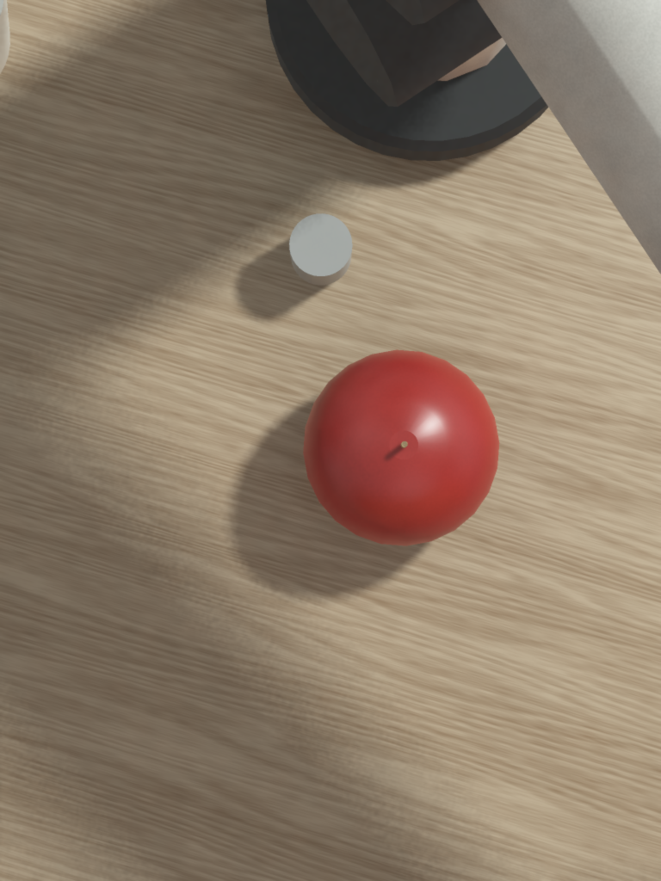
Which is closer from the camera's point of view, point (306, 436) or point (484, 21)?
point (484, 21)

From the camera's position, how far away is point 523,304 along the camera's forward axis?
1078mm

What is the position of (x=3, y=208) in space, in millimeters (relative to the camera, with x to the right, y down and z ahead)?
(-146, -103, 1079)

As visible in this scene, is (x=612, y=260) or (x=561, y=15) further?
(x=612, y=260)

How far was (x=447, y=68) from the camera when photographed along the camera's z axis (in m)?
0.894

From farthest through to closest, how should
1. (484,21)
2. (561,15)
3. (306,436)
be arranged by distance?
(306,436) > (484,21) > (561,15)

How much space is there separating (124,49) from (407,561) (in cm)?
26.1

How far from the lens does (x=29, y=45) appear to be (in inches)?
42.57

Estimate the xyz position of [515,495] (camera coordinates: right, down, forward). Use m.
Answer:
(0.082, 0.025, 1.074)

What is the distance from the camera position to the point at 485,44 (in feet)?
2.937

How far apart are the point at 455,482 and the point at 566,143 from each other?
176 millimetres

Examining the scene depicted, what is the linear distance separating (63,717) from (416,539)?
0.595 feet

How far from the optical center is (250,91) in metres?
1.081

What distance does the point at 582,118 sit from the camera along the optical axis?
2.368 feet

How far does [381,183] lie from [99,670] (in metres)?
0.250

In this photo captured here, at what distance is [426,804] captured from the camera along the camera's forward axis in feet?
3.509

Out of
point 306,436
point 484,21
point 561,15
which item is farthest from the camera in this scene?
point 306,436

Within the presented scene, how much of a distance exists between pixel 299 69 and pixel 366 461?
0.178 m

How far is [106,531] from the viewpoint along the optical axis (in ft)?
3.522

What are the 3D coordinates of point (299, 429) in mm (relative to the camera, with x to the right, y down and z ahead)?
(-14, -5, 1075)

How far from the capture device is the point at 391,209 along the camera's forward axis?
107.9 cm
